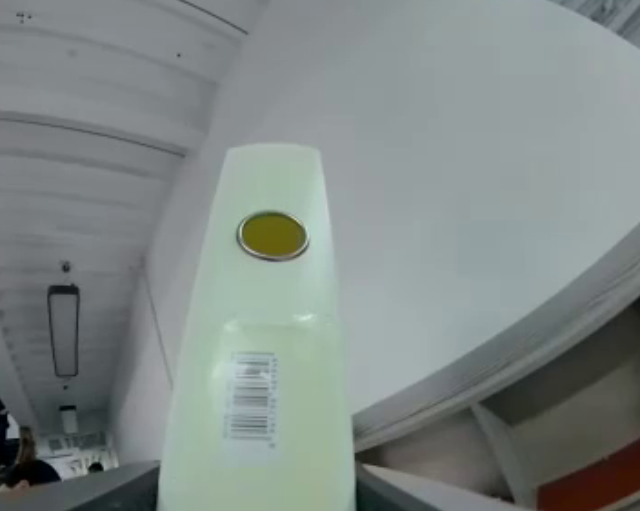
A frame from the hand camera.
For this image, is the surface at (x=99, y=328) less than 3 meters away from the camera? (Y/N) Y
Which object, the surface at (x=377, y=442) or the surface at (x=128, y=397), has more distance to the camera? surface at (x=128, y=397)
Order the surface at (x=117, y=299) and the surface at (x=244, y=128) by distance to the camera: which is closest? surface at (x=244, y=128)
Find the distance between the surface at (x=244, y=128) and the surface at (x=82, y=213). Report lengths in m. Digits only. 1.20
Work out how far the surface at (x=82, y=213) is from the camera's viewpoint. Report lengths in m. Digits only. 1.37
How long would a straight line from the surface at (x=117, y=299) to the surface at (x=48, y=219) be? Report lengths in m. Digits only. 0.96
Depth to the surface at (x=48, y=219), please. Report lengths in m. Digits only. 1.23
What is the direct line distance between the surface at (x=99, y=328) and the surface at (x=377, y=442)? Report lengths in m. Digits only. 2.72
